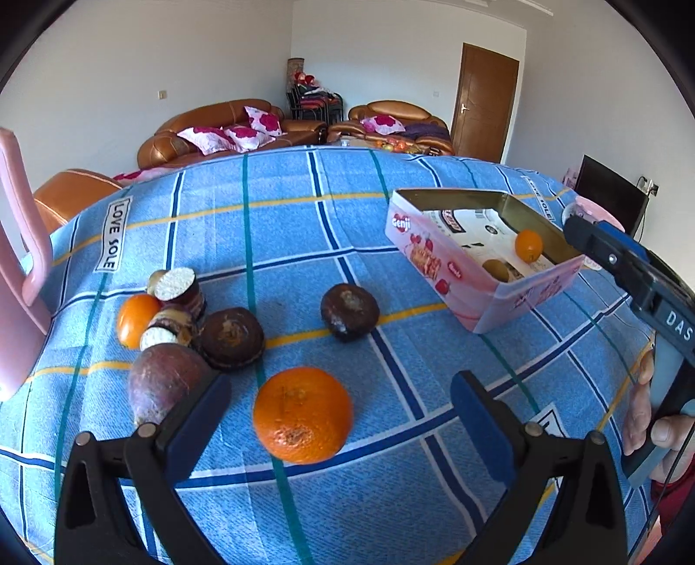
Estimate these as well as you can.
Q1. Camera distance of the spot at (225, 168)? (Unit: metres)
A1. 0.253 m

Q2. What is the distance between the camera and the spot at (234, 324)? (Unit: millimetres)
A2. 142 mm

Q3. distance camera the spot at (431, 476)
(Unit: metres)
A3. 0.104 m

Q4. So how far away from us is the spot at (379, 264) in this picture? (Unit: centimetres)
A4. 22.4 cm

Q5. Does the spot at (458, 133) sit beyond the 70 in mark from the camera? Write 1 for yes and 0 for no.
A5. 1

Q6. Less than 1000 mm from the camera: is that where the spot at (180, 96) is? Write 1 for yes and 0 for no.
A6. 0

